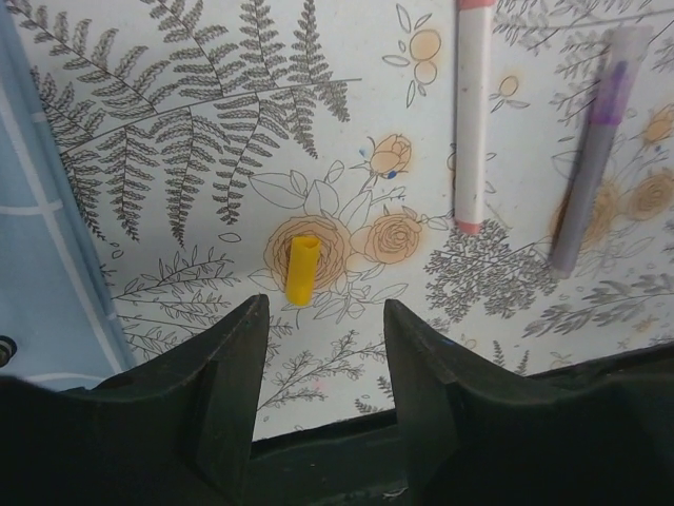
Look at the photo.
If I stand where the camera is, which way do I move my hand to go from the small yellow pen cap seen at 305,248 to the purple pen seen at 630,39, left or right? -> Right
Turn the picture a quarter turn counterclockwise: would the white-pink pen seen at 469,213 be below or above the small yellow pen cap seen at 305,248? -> Above
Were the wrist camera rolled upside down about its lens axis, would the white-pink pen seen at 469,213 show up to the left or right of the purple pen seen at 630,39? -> Right
